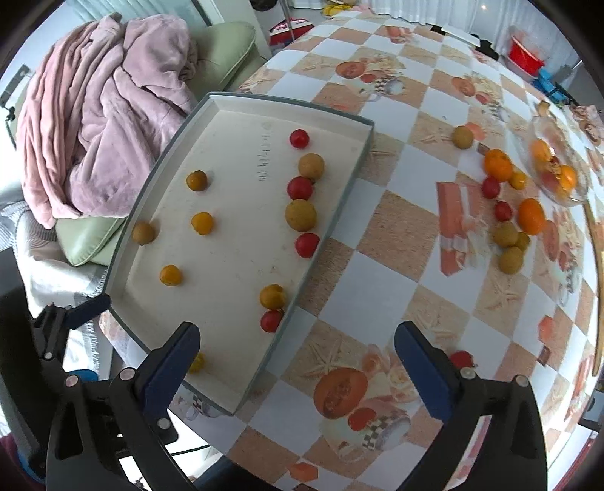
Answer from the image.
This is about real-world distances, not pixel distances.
**distance the spot at pixel (455, 214) and the spot at pixel (249, 147)
No need to be exact.**
22 centimetres.

**I'm wondering how far the spot at pixel (136, 300) is from the spot at pixel (333, 186). No need to be exact.**
26 centimetres.

**Depth to the spot at pixel (133, 132), please. No need to be exact.**
36 centimetres.

**What distance is the spot at pixel (322, 362) from the camera at? No need to be exact.**
18 centimetres.

**what is distance between the spot at pixel (133, 132) and the spot at pixel (322, 362)
No need to be exact.**
56 centimetres.

